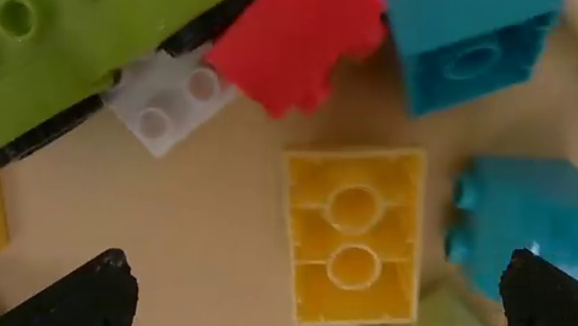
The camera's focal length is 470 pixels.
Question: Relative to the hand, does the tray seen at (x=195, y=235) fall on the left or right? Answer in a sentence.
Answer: To grasp the tray seen at (x=195, y=235), the jaws have to slide left.

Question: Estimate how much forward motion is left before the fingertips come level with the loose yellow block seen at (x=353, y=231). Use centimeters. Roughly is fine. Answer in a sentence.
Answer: The approach-axis offset between the TCP and the loose yellow block seen at (x=353, y=231) is 2 centimeters.

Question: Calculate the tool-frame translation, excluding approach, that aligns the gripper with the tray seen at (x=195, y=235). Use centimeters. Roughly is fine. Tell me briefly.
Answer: Move 4 centimeters to the left and 2 centimeters down.

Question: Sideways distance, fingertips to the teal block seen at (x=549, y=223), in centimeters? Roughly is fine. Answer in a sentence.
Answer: The left/right displacement of the teal block seen at (x=549, y=223) relative to the tool tip is 5 centimeters to the right.

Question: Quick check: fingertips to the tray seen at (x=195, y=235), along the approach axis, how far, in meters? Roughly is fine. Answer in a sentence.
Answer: The along-axis distance from the fingertips to the tray seen at (x=195, y=235) works out to 0.04 meters.

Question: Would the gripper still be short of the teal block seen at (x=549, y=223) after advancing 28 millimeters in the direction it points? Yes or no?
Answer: No.

